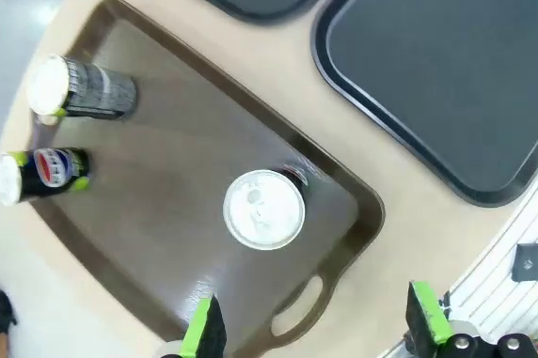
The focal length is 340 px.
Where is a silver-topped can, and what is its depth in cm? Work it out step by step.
Position in the image: (264, 207)
Edges: (223, 208), (305, 208)
Size in the image = 305 - 223 = 82 px
Actual size ≈ 5.3 cm
Depth = focal length × actual size / size in the image = 340 × 5.3 / 82 = 22.0 cm
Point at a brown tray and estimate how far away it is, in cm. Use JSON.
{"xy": [148, 232], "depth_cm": 36.6}
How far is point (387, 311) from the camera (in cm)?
34.4
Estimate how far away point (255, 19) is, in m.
0.302
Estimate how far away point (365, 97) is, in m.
0.303
